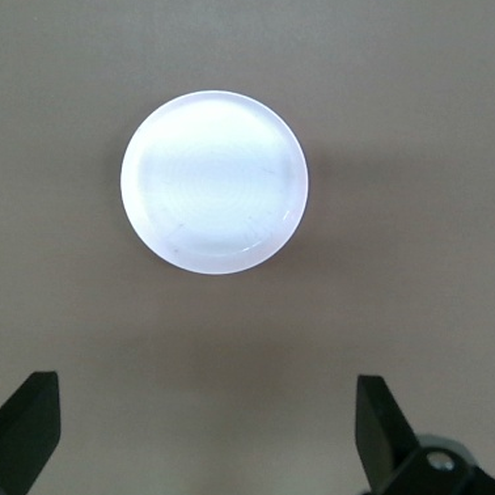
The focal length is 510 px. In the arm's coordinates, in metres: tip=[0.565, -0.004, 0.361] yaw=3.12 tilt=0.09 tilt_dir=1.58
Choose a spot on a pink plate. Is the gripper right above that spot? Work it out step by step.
Pink plate: at (214, 181)
Spot straight below the gripper: (230, 188)
Gap right in the image ≈ -0.016 m
Gap up in the image ≈ 0.008 m
Image right, in the arm's axes = (cos(yaw), sin(yaw)) = (cos(3.12), sin(3.12)) = (-1.000, 0.022)
Image up, in the arm's axes = (-sin(yaw), cos(yaw)) = (-0.022, -1.000)
Move = gap right × image right + gap up × image up = -0.016 × (-1.000, 0.022) + 0.008 × (-0.022, -1.000) = (0.016, -0.008) m
Target = tip + move = (0.565, -0.004) + (0.016, -0.008) = (0.581, -0.012) m
Length of the move = √(0.016² + (-0.008)²) = 0.018 m
Lined up (within 0.02 m)? 0.018 < 0.02, so yes
